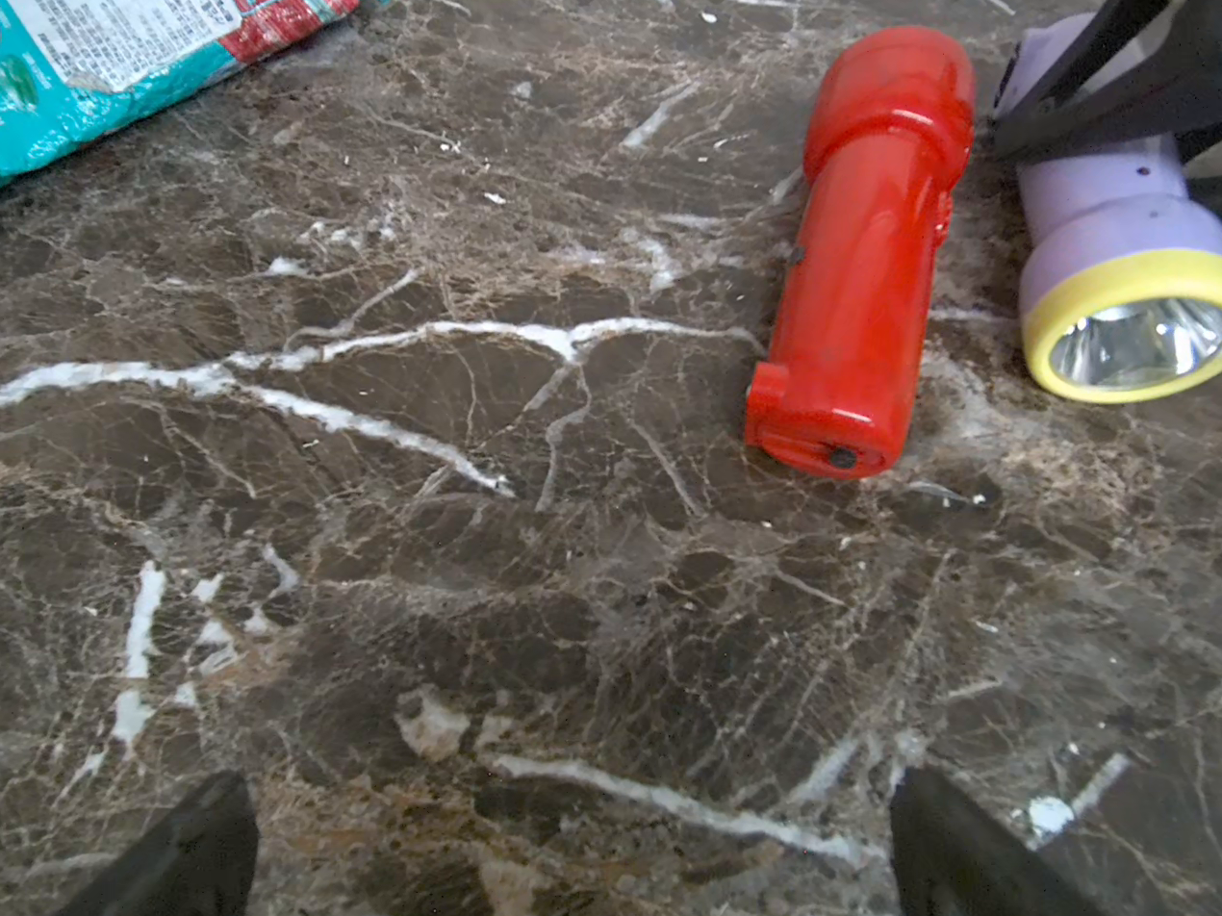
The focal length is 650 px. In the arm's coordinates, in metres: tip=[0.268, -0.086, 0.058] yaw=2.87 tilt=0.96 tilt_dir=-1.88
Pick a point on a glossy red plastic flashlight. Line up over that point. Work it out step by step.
Glossy red plastic flashlight: at (897, 102)
Going straight down, the gripper lands at: (560, 810)
Gap right in the picture: about 0.090 m
Gap up in the picture: about 0.159 m
Picture right, in the arm's axes = (cos(yaw), sin(yaw)) = (cos(2.87), sin(2.87)) = (-0.963, 0.268)
Picture up, in the arm's axes = (-sin(yaw), cos(yaw)) = (-0.268, -0.963)
Move = gap right * picture right + gap up * picture up = 0.090 * (-0.963, 0.268) + 0.159 * (-0.268, -0.963) = (-0.129, -0.129) m
Target = tip + move = (0.268, -0.086) + (-0.129, -0.129) = (0.139, -0.215) m
Length of the move = sqrt((-0.129)^2 + (-0.129)^2) = 0.182 m
Lined up before moving (within 0.02 m)? 0.182 >= 0.02, so no
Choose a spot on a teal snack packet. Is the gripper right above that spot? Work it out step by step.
Teal snack packet: at (56, 2)
Going straight down, the gripper lands at: (560, 810)
Gap right in the picture: about -0.167 m
Gap up in the picture: about 0.219 m
Picture right, in the arm's axes = (cos(yaw), sin(yaw)) = (cos(2.87), sin(2.87)) = (-0.963, 0.268)
Picture up, in the arm's axes = (-sin(yaw), cos(yaw)) = (-0.268, -0.963)
Move = gap right * picture right + gap up * picture up = -0.167 * (-0.963, 0.268) + 0.219 * (-0.268, -0.963) = (0.102, -0.256) m
Target = tip + move = (0.268, -0.086) + (0.102, -0.256) = (0.370, -0.342) m
Length of the move = sqrt(0.102^2 + (-0.256)^2) = 0.276 m
Lined up (within 0.02 m)? 0.276 >= 0.02, so no
